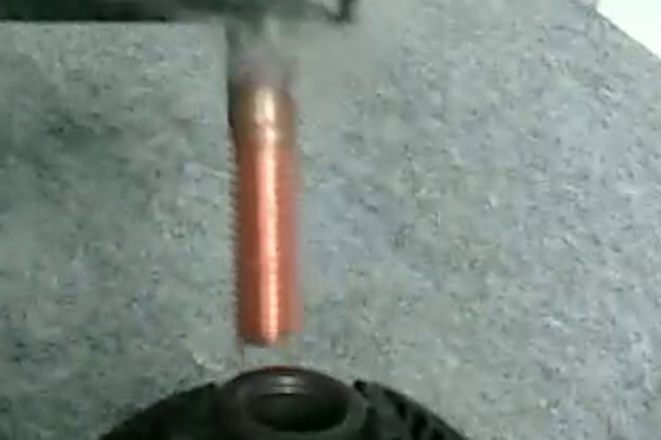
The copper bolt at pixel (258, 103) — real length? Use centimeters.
3.3
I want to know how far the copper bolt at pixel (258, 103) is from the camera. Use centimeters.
12.1
